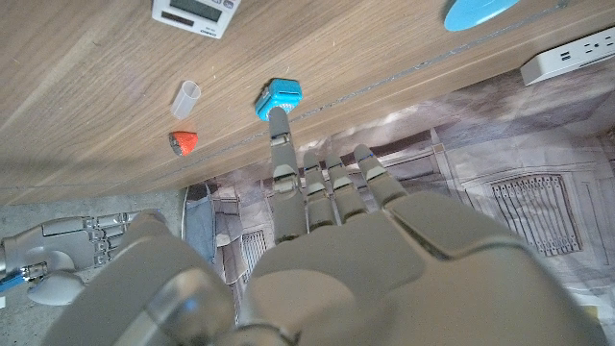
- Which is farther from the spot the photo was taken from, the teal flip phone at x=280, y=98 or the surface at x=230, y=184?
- The surface at x=230, y=184.
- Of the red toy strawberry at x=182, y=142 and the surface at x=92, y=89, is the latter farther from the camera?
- No.
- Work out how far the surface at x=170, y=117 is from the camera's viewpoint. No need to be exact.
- 35 centimetres.
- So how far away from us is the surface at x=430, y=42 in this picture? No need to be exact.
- 32 centimetres.
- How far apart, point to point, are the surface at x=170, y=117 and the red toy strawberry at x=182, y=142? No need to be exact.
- 6 centimetres.
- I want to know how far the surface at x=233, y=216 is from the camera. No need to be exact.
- 94 centimetres.
